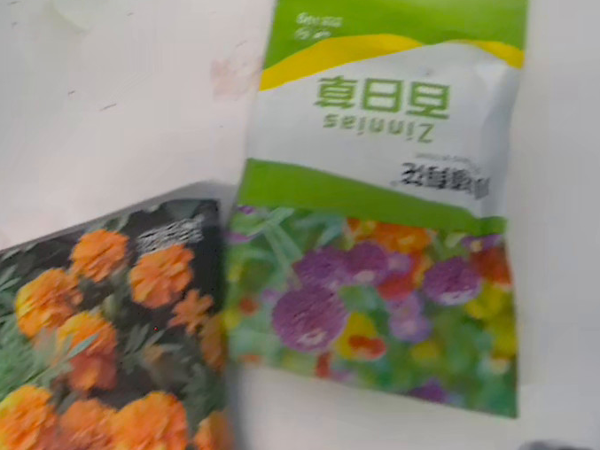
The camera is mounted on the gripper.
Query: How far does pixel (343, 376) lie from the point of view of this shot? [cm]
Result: Pixel (343, 376) sits about 22.8 cm away.
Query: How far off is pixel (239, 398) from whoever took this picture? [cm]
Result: It's about 23.8 cm away.
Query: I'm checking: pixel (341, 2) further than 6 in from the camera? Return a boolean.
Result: True
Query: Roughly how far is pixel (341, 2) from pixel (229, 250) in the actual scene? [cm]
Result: That's roughly 13.0 cm.
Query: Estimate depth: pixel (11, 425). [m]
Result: 0.234 m, roughly.
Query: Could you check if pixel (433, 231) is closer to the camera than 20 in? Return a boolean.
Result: True
